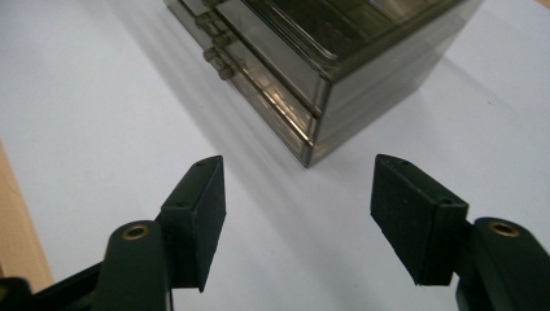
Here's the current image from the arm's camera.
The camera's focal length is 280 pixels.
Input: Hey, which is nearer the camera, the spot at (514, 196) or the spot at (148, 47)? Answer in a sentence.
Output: Between the spot at (514, 196) and the spot at (148, 47), the one that comes first in depth is the spot at (514, 196).
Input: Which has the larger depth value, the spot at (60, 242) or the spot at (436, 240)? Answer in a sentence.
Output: From the camera's viewpoint, the farther of the spot at (60, 242) and the spot at (436, 240) is the spot at (60, 242).
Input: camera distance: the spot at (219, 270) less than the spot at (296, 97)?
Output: No.
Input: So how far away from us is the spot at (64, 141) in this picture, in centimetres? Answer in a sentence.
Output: The distance between the lens and the spot at (64, 141) is 23.2 cm.
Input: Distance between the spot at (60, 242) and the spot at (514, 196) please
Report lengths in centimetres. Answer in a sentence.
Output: The distance separating the spot at (60, 242) and the spot at (514, 196) is roughly 34.0 cm.
